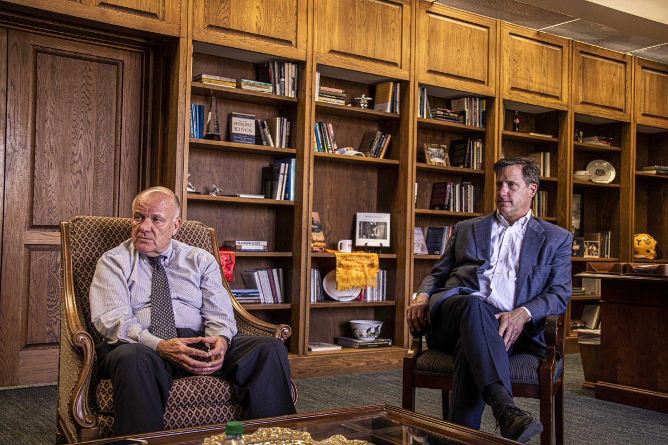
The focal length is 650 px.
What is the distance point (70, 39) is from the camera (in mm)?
3881

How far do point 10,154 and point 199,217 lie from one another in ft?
3.82

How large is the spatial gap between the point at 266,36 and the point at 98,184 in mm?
1409

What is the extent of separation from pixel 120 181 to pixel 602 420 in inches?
122

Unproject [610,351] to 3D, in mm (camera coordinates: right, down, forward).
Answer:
(1606, 752, 3771)

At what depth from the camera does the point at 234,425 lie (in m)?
1.28

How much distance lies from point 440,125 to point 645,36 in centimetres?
199

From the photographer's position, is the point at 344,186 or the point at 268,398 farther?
the point at 344,186

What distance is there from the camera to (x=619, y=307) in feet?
12.3

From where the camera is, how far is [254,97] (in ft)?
13.9

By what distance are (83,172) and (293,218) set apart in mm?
1359

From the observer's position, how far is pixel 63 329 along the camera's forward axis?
88.2 inches

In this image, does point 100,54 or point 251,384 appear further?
point 100,54

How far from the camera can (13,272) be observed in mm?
3695

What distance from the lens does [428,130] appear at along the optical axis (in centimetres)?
524

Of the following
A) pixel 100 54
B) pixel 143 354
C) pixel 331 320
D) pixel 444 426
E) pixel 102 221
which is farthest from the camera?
pixel 331 320

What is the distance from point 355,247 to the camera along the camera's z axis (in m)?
4.88

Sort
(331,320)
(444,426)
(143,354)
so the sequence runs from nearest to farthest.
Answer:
(444,426) < (143,354) < (331,320)

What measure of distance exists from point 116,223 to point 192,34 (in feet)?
5.59

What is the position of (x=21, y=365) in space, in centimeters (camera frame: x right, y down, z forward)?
(-178, 82, 371)

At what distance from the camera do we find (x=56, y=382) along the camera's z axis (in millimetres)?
3795

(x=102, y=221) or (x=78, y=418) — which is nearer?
(x=78, y=418)

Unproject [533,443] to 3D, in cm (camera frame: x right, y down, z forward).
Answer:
(88, 98, 288)
